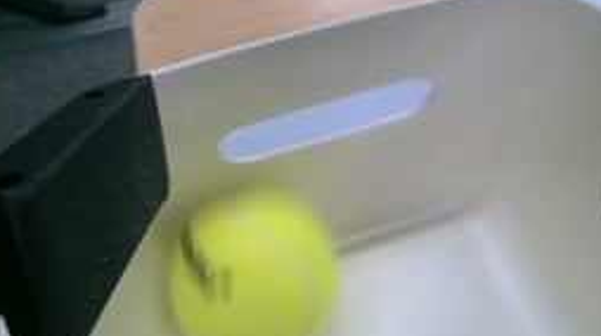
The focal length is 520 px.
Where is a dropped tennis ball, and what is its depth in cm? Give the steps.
Position in the image: (254, 275)
Opposite edges: (169, 278), (337, 278)
Size in pixels = 337 - 169 = 168 px
Real size ~ 7.1 cm
Distance from the camera = focal length * real size / size in pixels = 520 * 7.1 / 168 = 22.0 cm
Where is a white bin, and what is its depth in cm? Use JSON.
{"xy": [521, 62], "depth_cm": 18.6}
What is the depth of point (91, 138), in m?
0.074
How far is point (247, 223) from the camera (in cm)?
20.9
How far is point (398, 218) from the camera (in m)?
0.270
